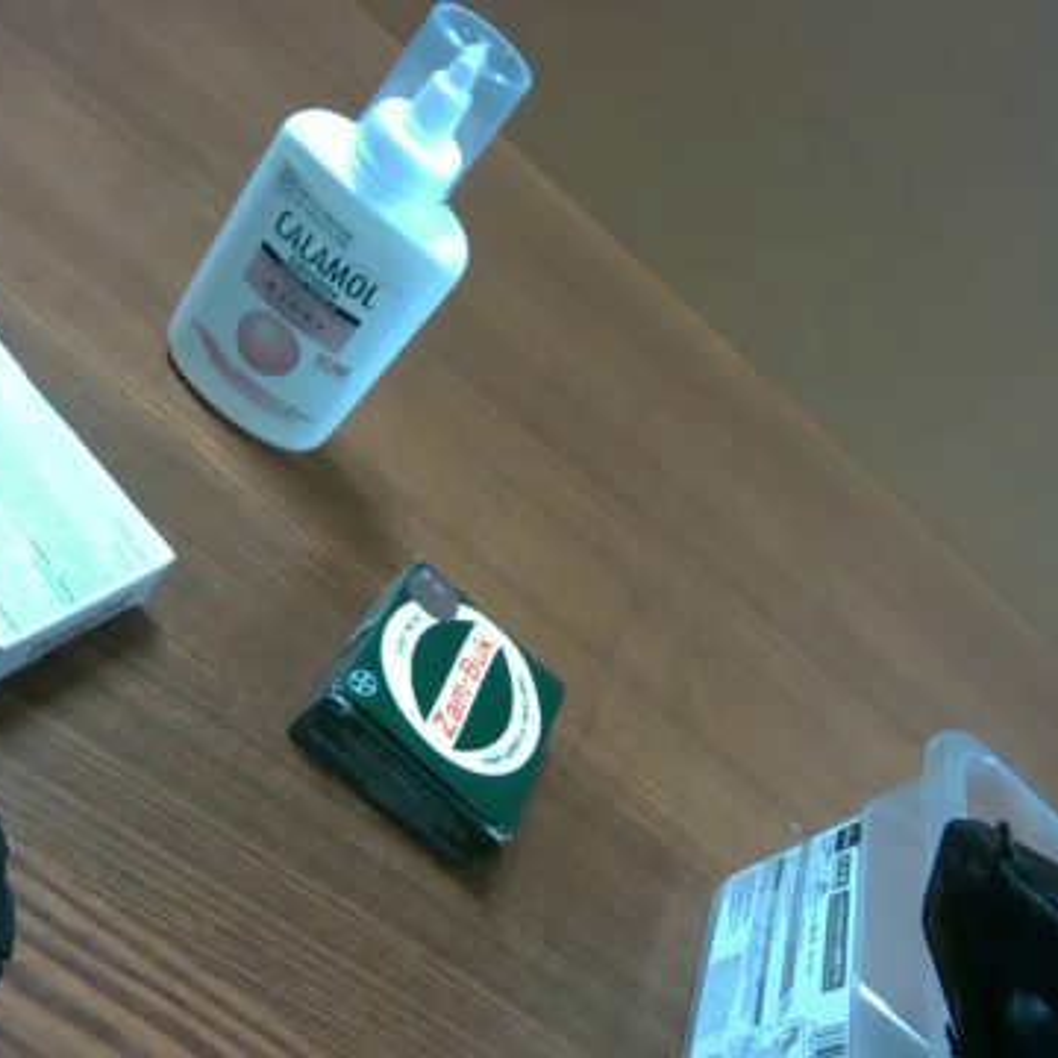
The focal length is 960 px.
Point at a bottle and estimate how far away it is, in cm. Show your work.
Position in the image: (333, 265)
Edge pixels: (259, 162), (456, 280)
Apparent size = sqrt((456 - 259)^2 + (280 - 162)^2) = 230 px
Real size ≈ 6.2 cm
Distance = focal length * real size / apparent size = 960 * 6.2 / 230 = 25.9 cm
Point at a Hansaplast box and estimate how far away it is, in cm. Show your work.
Position in the image: (430, 715)
Edge pixels: (349, 642), (531, 792)
Apparent size = sqrt((531 - 349)^2 + (792 - 642)^2) = 236 px
Real size ≈ 6.4 cm
Distance = focal length * real size / apparent size = 960 * 6.4 / 236 = 26.0 cm
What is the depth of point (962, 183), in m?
0.53
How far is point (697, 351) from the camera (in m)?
0.58
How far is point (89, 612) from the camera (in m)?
0.22
